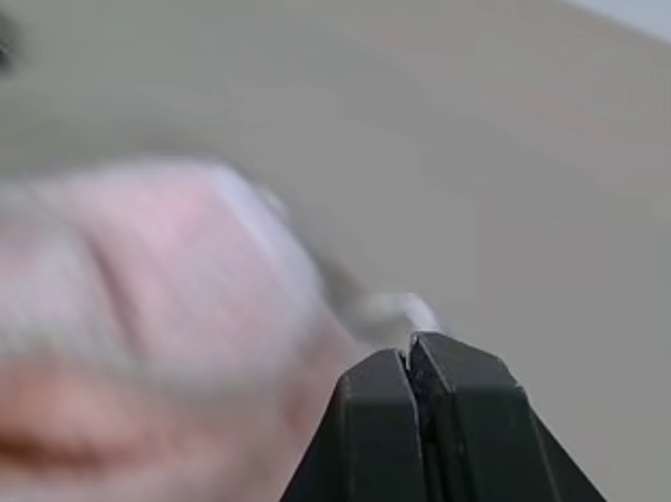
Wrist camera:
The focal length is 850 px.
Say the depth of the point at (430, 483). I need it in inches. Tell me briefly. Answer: Roughly 3 inches from the viewpoint.
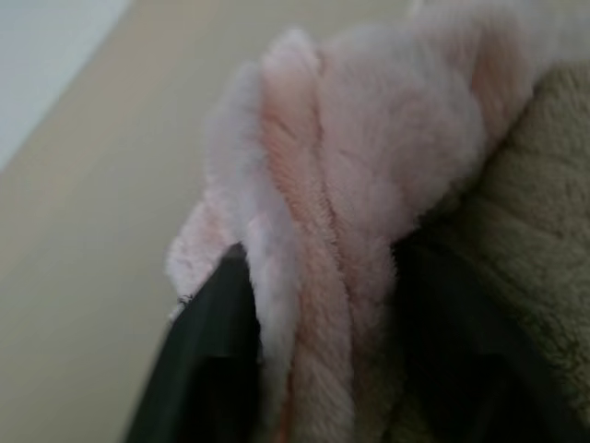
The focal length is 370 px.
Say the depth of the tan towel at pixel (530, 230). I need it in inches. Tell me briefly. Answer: Roughly 3 inches from the viewpoint.
